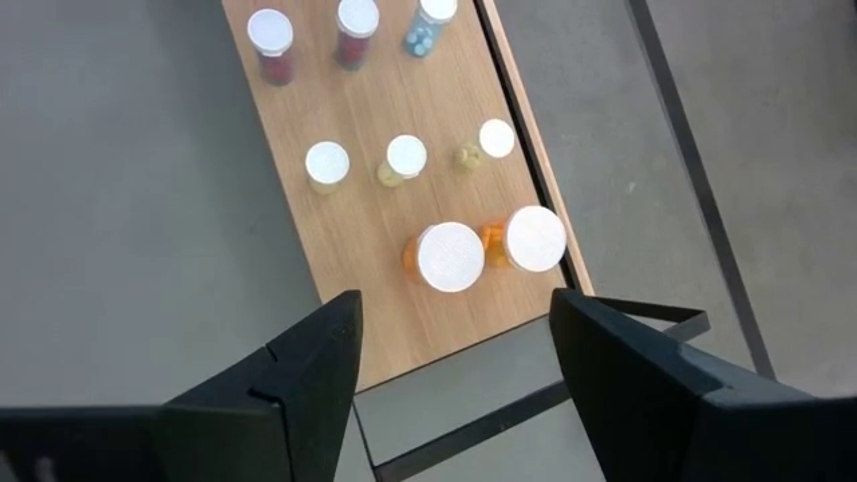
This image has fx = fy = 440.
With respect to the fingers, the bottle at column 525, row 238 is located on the right.
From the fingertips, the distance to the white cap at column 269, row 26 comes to two hundred thirty-eight millimetres.
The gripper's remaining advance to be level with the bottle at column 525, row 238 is one hundred eighty-one millimetres.
